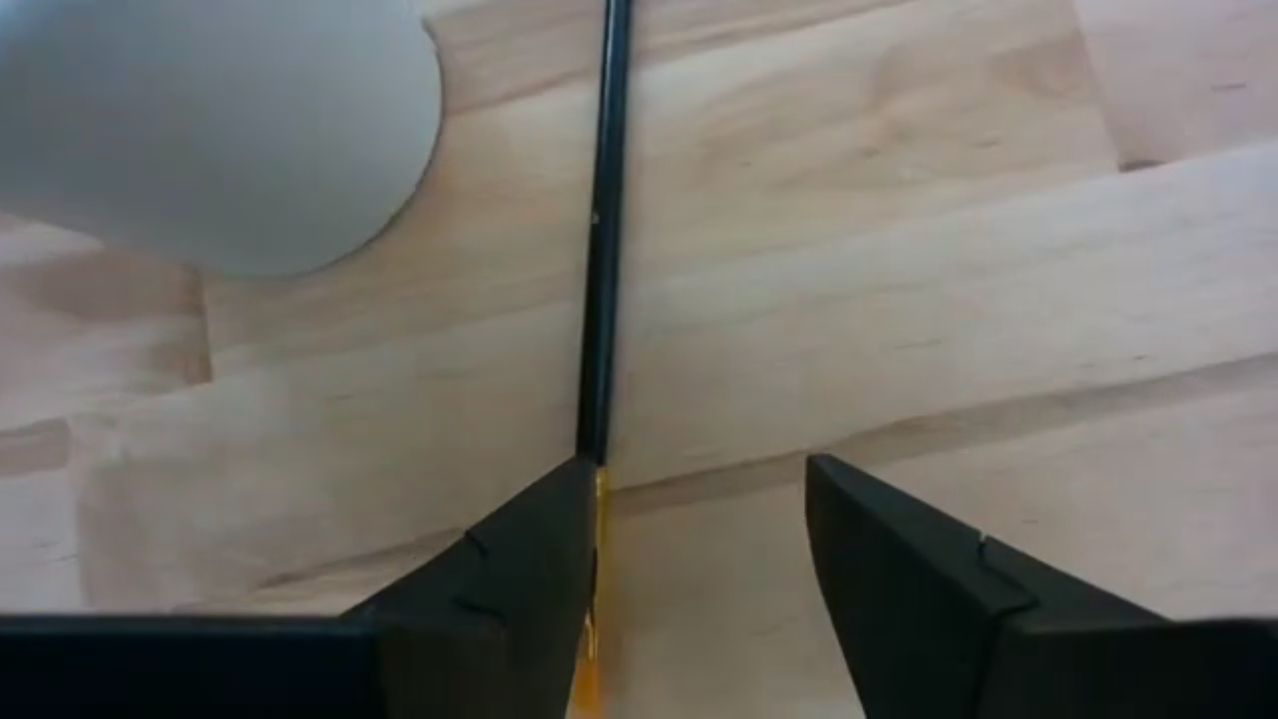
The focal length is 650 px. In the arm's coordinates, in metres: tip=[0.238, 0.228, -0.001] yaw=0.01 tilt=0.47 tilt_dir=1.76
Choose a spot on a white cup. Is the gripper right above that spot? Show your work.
White cup: at (222, 120)
Going straight down, the gripper lands at: (705, 472)
Offset right in the image: about -0.070 m
Offset up in the image: about 0.055 m
Image right, in the arm's axes = (cos(yaw), sin(yaw)) = (cos(0.01), sin(0.01)) = (1.000, 0.010)
Image up, in the arm's axes = (-sin(yaw), cos(yaw)) = (-0.010, 1.000)
Move = offset right * image right + offset up * image up = -0.070 * (1.000, 0.010) + 0.055 * (-0.010, 1.000) = (-0.071, 0.054) m
New position = tip + move = (0.238, 0.228) + (-0.071, 0.054) = (0.167, 0.282) m
Distance to move = sqrt((-0.071)^2 + 0.054^2) = 0.089 m
Lined up (within 0.02 m)? 0.089 >= 0.02, so no
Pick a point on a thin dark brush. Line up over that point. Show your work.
Thin dark brush: at (602, 240)
Going straight down, the gripper lands at: (705, 472)
Offset right in the image: about -0.021 m
Offset up in the image: about 0.048 m
Image right, in the arm's axes = (cos(yaw), sin(yaw)) = (cos(0.01), sin(0.01)) = (1.000, 0.010)
Image up, in the arm's axes = (-sin(yaw), cos(yaw)) = (-0.010, 1.000)
Move = offset right * image right + offset up * image up = -0.021 * (1.000, 0.010) + 0.048 * (-0.010, 1.000) = (-0.021, 0.048) m
New position = tip + move = (0.238, 0.228) + (-0.021, 0.048) = (0.217, 0.276) m
Distance to move = sqrt((-0.021)^2 + 0.048^2) = 0.052 m
Already lined up (within 0.02 m)? 0.052 >= 0.02, so no
